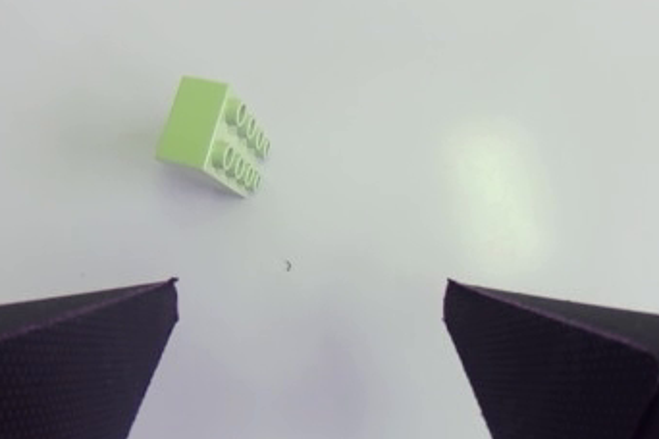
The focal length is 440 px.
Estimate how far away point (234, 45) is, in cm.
21.6
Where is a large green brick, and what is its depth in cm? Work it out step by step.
Pixel: (214, 143)
Edge pixels: (202, 174), (235, 96)
Size in pixels = √((235 − 202)² + (174 − 96)²) = 85 px
Physical size ≈ 2.9 cm
Depth = focal length × physical size ÷ size in pixels = 440 × 2.9 ÷ 85 = 15.0 cm
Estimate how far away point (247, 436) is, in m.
0.179
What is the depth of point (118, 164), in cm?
20.9
